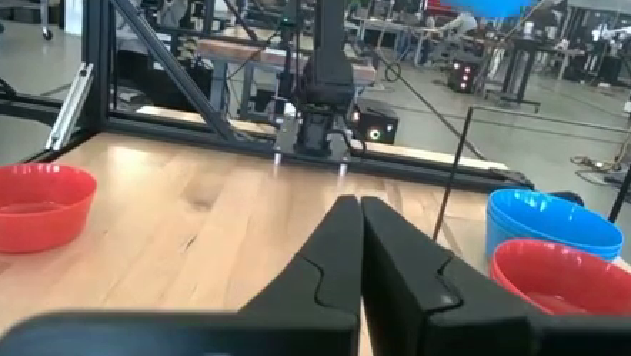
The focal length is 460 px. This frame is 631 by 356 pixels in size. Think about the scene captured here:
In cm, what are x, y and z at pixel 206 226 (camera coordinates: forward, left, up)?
(52.2, 12.3, -5.4)

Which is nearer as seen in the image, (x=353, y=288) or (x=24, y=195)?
(x=353, y=288)

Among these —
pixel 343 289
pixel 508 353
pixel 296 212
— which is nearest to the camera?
pixel 508 353

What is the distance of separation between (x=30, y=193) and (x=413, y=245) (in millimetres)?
521

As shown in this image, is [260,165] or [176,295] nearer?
[176,295]

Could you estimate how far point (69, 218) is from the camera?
43.4 centimetres

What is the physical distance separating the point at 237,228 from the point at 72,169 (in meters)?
0.190

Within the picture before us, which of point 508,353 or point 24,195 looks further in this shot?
point 24,195

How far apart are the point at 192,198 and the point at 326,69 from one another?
0.284 m

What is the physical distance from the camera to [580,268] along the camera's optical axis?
1.306 feet

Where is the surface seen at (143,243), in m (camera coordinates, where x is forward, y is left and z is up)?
(0.469, 0.174, -0.066)

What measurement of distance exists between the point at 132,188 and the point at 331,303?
1.864 feet

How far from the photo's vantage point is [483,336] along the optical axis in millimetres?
49

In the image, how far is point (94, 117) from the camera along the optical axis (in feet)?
2.339

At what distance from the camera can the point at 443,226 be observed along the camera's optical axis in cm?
61.3

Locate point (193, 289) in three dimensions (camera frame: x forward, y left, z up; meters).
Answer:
(0.418, 0.109, -0.099)

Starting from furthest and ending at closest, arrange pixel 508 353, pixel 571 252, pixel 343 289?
1. pixel 571 252
2. pixel 343 289
3. pixel 508 353

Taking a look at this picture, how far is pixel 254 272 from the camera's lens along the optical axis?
1.506 ft

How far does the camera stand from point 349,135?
74.0 cm

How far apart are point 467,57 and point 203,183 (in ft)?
12.840

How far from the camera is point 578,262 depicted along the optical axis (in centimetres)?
39.9

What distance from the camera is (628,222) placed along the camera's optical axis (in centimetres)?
277.8

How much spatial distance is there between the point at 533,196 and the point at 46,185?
0.526m
